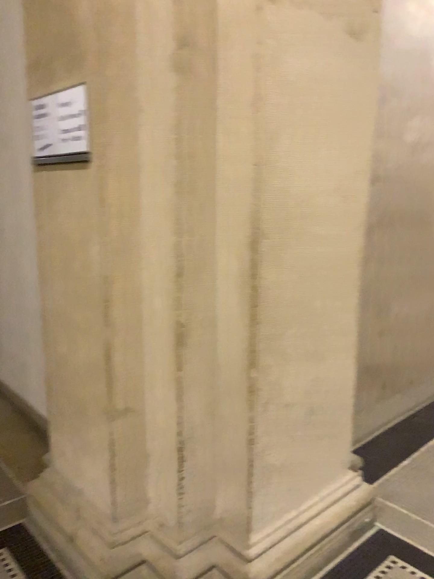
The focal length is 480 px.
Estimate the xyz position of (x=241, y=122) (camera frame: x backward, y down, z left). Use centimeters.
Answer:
(-150, -52, -7)

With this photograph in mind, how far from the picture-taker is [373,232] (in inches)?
108

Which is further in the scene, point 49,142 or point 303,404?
point 303,404

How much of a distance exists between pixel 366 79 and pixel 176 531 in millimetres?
1825

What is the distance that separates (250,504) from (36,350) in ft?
5.62

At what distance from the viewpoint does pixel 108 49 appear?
1501 mm

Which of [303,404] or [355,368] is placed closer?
[303,404]

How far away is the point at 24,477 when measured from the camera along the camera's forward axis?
2.54 meters

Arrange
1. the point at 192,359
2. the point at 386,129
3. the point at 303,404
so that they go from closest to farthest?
1. the point at 192,359
2. the point at 303,404
3. the point at 386,129

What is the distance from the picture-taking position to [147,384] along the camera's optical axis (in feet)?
5.80

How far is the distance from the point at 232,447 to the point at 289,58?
1326 mm

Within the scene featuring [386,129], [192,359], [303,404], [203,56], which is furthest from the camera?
[386,129]

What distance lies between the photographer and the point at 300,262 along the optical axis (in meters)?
1.72

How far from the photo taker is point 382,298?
9.44 feet

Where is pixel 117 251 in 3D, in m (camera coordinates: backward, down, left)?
(-1.63, -0.12, 0.34)

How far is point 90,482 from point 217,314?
0.84 metres

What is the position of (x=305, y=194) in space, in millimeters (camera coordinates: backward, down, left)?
(-1682, -326, -305)

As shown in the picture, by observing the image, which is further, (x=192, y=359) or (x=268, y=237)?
(x=192, y=359)

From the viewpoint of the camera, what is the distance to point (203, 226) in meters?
1.62

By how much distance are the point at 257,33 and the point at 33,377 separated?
7.87 feet

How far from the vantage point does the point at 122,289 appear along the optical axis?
1.67 metres

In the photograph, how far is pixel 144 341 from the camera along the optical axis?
68.9 inches

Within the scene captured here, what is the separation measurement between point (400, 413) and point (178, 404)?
210 cm
